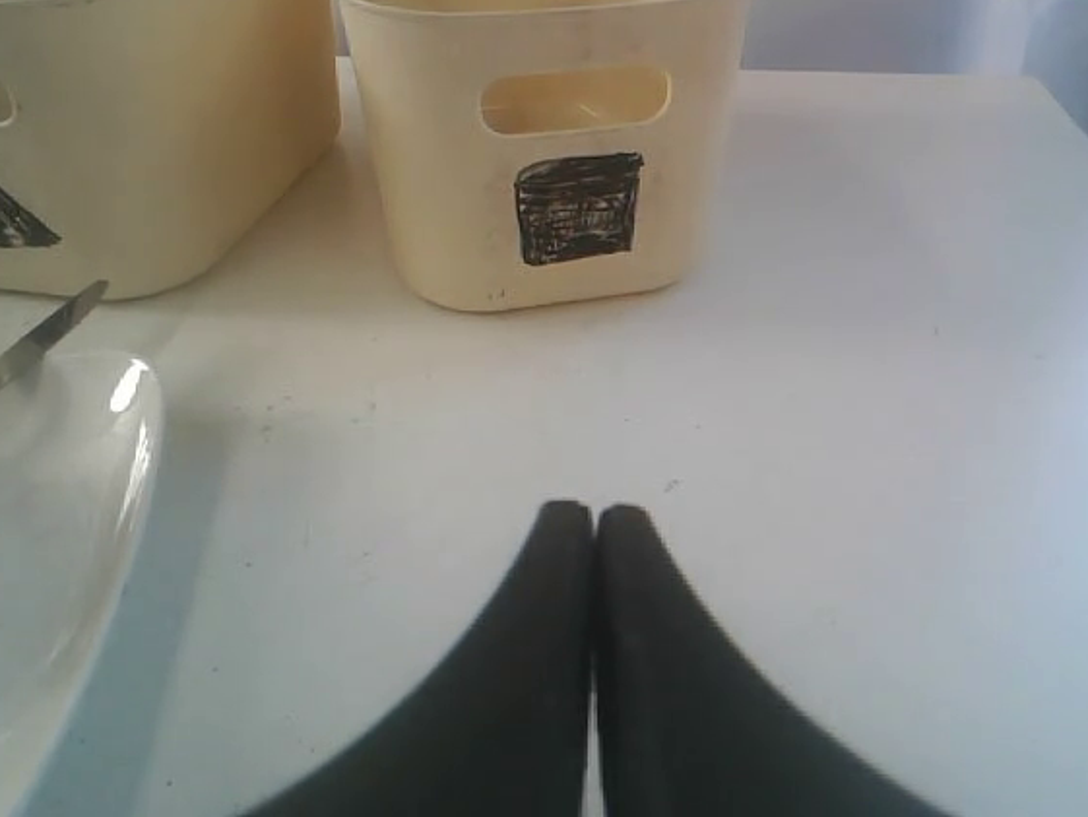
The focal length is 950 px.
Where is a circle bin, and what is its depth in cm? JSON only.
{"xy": [547, 32], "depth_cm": 36.5}
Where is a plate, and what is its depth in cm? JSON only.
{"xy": [64, 439], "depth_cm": 37.5}
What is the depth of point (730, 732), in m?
0.069
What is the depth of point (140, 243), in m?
0.441
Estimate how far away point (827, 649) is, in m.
0.304
